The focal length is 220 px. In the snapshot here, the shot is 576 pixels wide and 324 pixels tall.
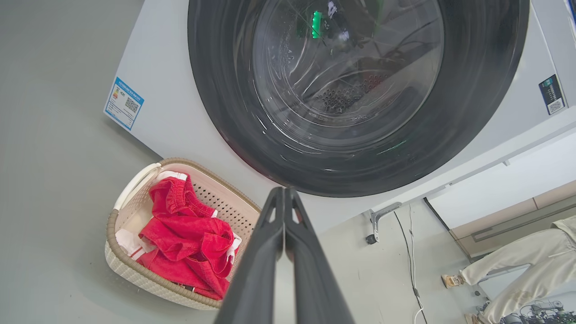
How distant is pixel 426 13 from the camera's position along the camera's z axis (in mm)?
290

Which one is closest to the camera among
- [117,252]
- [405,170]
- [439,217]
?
[117,252]

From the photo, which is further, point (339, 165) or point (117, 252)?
point (339, 165)

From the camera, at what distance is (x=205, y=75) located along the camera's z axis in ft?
1.157

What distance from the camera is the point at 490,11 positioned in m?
0.248

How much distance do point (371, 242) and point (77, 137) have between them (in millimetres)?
1201

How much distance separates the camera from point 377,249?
117.8 centimetres

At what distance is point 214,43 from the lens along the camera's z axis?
1.076ft

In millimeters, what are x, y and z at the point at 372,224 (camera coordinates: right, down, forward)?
(448, 333, 1155)

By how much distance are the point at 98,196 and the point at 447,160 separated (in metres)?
0.617

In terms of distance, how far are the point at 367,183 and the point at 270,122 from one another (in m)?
0.212

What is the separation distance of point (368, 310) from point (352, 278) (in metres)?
0.125

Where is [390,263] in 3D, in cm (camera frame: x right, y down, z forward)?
(56.8, 56.1, 121.0)

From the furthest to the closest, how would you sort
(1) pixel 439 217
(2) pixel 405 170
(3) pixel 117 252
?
(1) pixel 439 217, (2) pixel 405 170, (3) pixel 117 252

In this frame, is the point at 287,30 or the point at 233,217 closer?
the point at 287,30

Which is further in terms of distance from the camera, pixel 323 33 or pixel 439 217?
pixel 439 217

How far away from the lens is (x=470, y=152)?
14.63 inches

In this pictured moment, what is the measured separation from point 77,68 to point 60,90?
88mm

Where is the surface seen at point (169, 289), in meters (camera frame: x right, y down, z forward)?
(-0.159, 0.172, 0.293)

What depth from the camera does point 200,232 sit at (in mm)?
408

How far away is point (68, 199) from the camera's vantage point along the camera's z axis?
0.368m

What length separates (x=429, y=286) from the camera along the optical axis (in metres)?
1.445

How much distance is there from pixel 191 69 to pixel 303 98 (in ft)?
0.669
